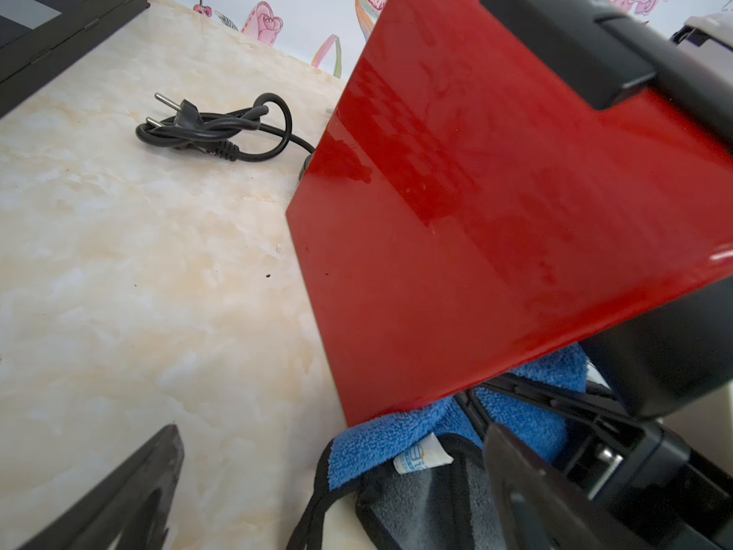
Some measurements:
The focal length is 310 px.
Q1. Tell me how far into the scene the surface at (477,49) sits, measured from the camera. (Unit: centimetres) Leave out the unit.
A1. 12.5

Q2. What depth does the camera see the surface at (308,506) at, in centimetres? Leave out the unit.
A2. 15.8

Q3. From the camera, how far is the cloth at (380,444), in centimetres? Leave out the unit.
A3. 15.4

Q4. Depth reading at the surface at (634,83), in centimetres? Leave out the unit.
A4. 8.9

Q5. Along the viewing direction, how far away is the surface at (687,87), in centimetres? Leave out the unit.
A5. 8.6

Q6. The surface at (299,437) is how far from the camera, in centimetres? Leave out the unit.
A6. 18.5

